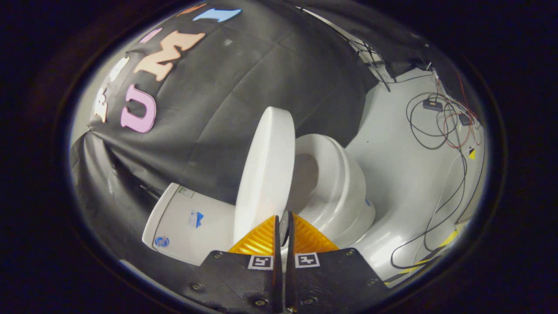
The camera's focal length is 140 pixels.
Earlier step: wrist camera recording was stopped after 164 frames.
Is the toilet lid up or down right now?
The toilet lid is up.
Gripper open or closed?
Closed, or nearly so
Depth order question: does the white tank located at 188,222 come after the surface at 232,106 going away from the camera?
no
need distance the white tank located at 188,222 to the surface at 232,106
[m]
0.583
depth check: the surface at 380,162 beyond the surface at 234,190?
no
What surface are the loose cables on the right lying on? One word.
Floor
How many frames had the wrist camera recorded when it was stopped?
164 frames
